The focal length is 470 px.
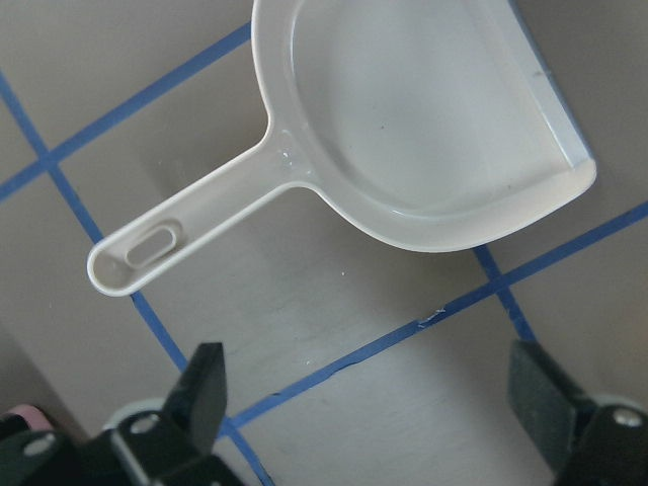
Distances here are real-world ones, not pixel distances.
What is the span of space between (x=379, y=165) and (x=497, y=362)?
0.17m

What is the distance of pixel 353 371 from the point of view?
36.1 centimetres

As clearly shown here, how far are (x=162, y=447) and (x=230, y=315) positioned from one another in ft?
0.90

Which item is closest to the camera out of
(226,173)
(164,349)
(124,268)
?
(124,268)

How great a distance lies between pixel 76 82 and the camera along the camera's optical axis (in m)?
0.33

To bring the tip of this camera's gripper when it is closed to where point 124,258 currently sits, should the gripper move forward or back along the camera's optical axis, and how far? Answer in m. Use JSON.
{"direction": "forward", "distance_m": 0.114}

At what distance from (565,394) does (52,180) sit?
35.6 centimetres

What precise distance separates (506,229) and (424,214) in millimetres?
58

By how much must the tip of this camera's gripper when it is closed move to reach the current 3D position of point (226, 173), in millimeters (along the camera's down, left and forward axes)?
(-82, 80, 145)

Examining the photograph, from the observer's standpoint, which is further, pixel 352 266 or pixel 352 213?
pixel 352 266

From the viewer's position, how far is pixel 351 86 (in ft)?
1.03

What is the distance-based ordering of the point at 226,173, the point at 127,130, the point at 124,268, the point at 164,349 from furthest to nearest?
1. the point at 164,349
2. the point at 127,130
3. the point at 226,173
4. the point at 124,268

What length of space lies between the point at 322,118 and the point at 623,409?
0.853ft

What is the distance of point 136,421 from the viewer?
0.317ft

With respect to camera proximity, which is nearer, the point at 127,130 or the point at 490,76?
the point at 490,76

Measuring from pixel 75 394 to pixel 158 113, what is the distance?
23.2 centimetres

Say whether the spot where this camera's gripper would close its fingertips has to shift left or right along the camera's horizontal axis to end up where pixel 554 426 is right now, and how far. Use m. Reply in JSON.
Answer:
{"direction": "right", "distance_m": 0.043}

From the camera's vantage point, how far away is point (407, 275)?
344 millimetres

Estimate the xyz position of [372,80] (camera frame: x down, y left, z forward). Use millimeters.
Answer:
(-106, -26, 314)

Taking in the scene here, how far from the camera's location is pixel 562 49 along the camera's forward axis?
309 mm

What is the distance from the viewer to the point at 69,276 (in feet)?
1.17

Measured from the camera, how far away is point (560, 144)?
1.030ft

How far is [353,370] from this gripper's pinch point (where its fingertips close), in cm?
21.0

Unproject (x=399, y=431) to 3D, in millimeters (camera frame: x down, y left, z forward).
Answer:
(149, -52, 369)

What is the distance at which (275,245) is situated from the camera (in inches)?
13.56

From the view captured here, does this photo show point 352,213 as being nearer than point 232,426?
Yes

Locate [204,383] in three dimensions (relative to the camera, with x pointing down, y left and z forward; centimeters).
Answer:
(3.6, 3.2, 12.0)
